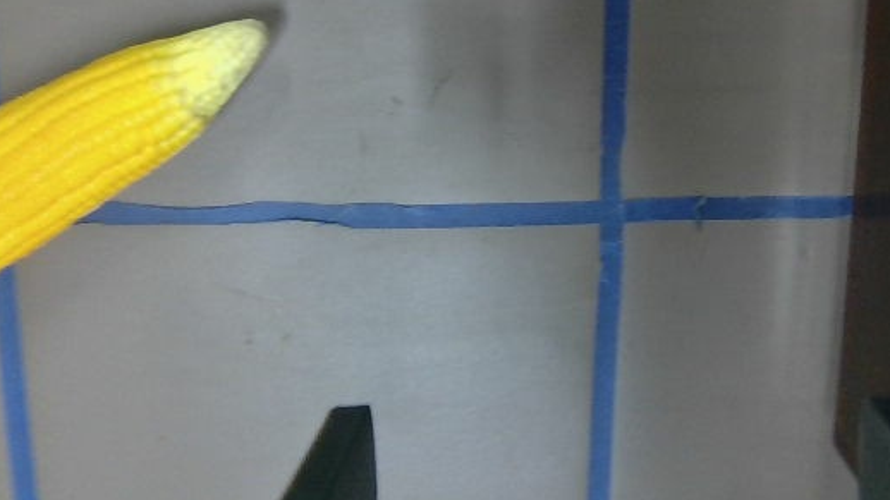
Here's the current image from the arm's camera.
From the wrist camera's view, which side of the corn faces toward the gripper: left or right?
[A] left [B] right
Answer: B
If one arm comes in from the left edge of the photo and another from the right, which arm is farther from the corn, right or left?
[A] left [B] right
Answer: B
